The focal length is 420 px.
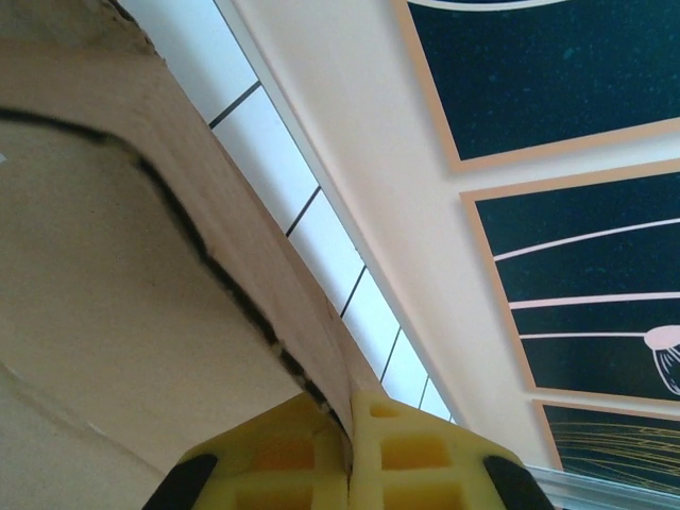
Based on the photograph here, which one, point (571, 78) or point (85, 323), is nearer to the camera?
point (85, 323)

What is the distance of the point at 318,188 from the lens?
0.37 m

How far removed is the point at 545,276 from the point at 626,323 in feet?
0.31

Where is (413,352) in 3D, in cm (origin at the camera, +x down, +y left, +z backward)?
(11.4, -9.1, -50.7)

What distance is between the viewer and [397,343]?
0.47m

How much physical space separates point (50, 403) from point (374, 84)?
294 mm

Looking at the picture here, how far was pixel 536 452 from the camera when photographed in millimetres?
666

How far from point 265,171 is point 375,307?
19.3 cm

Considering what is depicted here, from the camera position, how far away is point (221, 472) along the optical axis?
2.38 inches

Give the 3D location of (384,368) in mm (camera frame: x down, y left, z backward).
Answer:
(118, -49, -447)

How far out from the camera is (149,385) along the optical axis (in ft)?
0.70

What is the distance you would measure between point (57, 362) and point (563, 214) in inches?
14.41

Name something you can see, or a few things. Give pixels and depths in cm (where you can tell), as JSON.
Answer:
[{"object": "dark ragged cut", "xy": [202, 255]}, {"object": "pale wall", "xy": [372, 159], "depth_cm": 38.0}, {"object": "paper box", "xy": [106, 298], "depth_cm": 19.5}]

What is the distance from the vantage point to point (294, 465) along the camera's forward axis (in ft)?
0.24

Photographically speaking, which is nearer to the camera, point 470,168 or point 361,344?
point 470,168

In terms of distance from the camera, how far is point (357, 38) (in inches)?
12.18

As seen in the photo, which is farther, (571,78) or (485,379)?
(485,379)

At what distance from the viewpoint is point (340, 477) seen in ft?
0.20
